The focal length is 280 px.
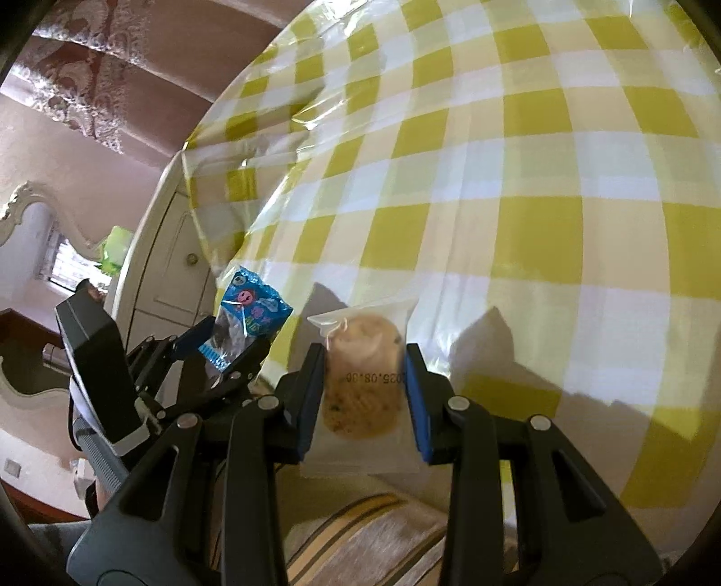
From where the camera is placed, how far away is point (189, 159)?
1.213 ft

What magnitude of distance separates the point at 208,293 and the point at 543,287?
2.019 ft

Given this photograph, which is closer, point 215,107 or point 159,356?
point 159,356

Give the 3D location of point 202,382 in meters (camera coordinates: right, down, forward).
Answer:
(-0.400, 0.242, 0.572)

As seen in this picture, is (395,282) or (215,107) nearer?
(395,282)

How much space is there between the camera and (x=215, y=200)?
40.6 centimetres

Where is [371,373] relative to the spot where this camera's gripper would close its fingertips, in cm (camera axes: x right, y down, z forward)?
(0.2, -0.1, -2.1)

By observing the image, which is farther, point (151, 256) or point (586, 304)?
point (151, 256)

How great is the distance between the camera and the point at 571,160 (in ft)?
0.40

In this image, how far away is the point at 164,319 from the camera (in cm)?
47.2

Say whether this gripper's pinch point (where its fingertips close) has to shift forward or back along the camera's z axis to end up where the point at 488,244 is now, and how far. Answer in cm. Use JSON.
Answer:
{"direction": "forward", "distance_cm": 2.4}

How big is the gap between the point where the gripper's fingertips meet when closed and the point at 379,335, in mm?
23

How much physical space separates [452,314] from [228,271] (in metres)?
0.41

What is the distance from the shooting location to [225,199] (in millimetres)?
411

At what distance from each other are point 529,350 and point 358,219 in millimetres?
178

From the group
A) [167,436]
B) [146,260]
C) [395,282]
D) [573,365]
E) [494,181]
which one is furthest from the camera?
[146,260]

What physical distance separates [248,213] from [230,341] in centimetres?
28.5

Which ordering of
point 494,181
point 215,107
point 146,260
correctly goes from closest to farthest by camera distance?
point 494,181
point 215,107
point 146,260

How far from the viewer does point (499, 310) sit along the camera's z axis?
138 mm

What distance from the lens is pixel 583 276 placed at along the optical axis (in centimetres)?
10.9

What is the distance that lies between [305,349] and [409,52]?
364mm

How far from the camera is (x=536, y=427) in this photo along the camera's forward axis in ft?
0.20

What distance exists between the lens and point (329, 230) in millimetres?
271

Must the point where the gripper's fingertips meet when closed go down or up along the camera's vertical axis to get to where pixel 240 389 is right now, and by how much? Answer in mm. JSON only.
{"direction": "down", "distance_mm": 33}

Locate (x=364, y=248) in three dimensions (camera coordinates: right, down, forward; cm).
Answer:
(0.1, -3.0, 22.8)

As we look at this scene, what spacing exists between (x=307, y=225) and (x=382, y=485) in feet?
0.86

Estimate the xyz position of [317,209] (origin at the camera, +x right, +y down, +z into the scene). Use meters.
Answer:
(-0.051, -0.085, 0.298)
